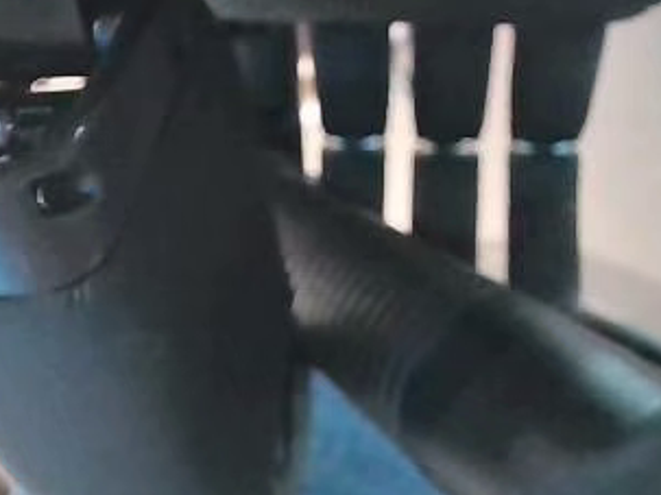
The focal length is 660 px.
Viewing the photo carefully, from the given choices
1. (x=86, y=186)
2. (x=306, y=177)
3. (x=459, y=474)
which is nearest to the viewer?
(x=86, y=186)

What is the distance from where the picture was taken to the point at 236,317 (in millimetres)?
72

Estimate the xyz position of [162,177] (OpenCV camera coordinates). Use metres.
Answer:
(-0.015, -0.006, 0.062)

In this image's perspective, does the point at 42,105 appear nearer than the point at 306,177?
Yes

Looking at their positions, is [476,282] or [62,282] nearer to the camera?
[62,282]

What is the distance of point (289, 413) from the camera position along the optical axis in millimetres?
86

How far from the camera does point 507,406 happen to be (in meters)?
0.074

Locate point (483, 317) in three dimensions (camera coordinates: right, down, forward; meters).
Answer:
(0.019, 0.009, 0.082)

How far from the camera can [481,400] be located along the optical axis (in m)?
0.076

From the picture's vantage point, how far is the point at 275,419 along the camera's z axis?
0.272ft

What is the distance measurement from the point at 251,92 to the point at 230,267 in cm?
5.2

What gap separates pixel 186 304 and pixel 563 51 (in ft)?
0.237

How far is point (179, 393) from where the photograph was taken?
69mm

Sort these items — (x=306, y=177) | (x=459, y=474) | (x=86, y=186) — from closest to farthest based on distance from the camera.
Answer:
(x=86, y=186) < (x=459, y=474) < (x=306, y=177)

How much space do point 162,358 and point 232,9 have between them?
4.4cm

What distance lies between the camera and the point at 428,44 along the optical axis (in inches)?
4.16

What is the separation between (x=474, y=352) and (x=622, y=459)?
0.065ft

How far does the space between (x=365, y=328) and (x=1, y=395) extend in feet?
0.141

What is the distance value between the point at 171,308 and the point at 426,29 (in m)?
0.062

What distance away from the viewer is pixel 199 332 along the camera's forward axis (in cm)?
6.8

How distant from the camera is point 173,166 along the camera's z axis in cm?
6.3

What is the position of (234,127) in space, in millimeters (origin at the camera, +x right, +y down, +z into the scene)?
(-10, -13, 71)

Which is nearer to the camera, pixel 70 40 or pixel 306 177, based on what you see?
pixel 70 40
